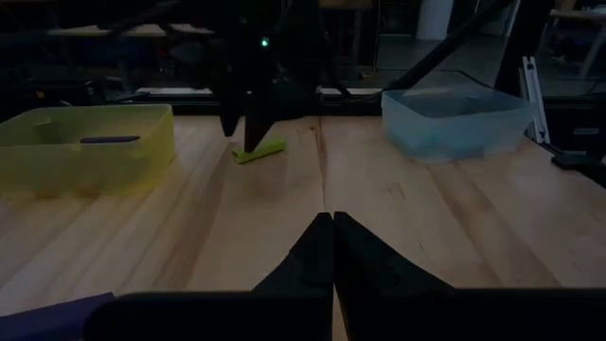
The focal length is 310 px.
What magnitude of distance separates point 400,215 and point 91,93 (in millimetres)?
2313

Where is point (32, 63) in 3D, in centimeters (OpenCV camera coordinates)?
(-243.8, -97.9, 271.8)

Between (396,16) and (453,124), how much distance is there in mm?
5000

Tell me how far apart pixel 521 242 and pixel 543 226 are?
39 millimetres

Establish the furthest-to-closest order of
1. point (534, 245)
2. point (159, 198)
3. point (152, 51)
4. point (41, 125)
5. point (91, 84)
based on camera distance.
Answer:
point (152, 51)
point (91, 84)
point (41, 125)
point (159, 198)
point (534, 245)

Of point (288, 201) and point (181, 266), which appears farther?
point (288, 201)

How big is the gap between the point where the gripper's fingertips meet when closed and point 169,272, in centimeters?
19.8

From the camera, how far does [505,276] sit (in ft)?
0.812

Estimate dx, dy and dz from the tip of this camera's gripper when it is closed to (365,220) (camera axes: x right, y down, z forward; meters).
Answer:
(0.051, 0.028, 0.200)

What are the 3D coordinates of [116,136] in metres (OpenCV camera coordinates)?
(-0.261, -0.051, 0.422)

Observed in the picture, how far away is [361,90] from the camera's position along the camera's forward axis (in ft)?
2.163

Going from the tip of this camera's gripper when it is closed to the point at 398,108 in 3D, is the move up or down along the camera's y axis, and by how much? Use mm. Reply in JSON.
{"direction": "up", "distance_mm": 109}

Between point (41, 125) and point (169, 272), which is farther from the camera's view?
point (41, 125)

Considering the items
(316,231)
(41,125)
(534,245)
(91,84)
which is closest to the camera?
(316,231)

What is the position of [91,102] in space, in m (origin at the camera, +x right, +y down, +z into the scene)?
(-1.405, -0.464, 1.996)

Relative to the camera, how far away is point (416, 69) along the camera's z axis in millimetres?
527

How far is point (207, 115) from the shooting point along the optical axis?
1.864 ft

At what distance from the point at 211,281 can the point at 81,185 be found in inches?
8.17

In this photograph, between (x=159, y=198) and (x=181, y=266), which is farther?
(x=159, y=198)

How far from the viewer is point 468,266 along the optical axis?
0.841ft

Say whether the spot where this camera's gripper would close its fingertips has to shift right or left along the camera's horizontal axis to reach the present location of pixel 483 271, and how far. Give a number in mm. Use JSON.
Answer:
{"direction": "right", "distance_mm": 138}

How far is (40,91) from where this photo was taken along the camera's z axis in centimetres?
193.8

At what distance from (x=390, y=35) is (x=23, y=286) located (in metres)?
5.526

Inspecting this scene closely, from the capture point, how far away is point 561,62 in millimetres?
3588

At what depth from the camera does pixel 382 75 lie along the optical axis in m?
3.612

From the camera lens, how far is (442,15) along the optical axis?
458.3 centimetres

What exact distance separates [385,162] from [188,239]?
261 mm
